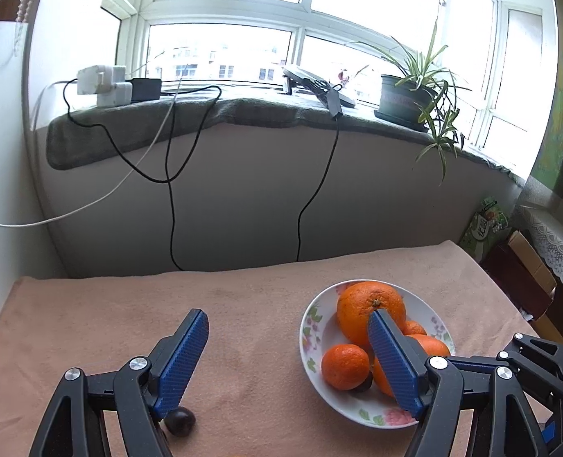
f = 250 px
For this image, determine the depth of point (378, 268).
[A] 36.1 cm
[B] 17.6 cm
[A]
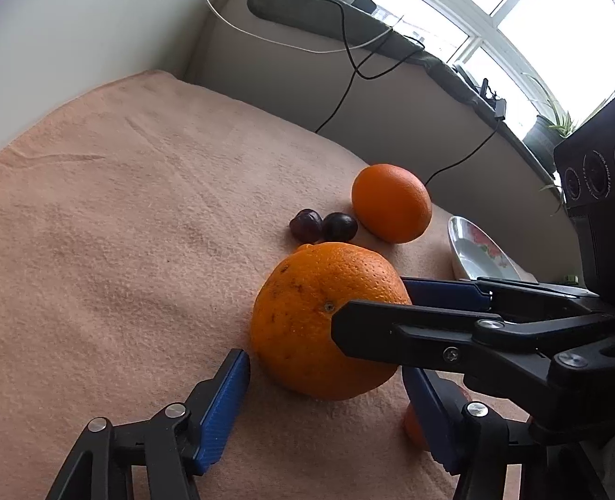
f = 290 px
For this image, determine the depth of point (408, 331).
[A] 16.1 cm
[B] 7.8 cm
[B]
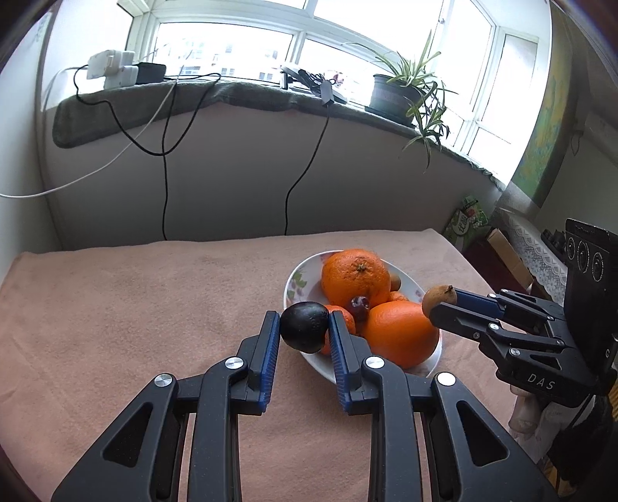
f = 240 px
For this image, determine the depth of point (340, 111).
[A] 278.8 cm
[B] 73.3 cm
[C] 37.6 cm
[D] 143.0 cm
[C]
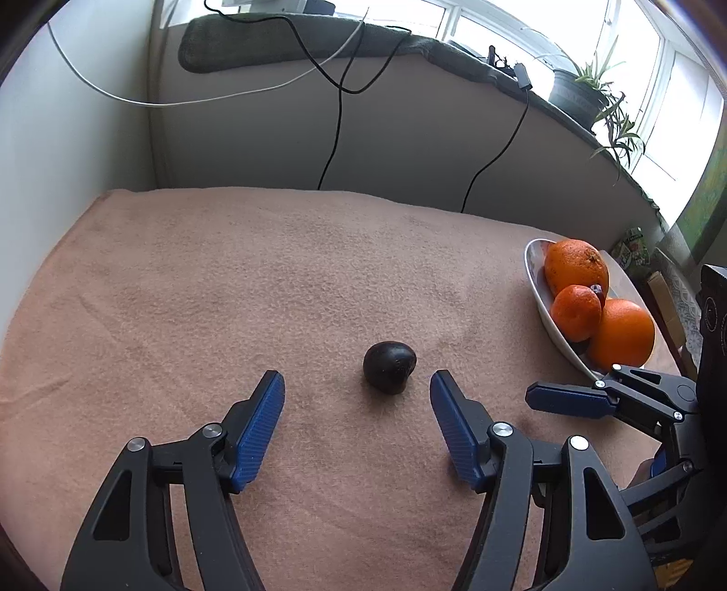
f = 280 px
For this image, determine the depth of point (280, 124).
[A] 21.5 cm
[B] 30.2 cm
[B]
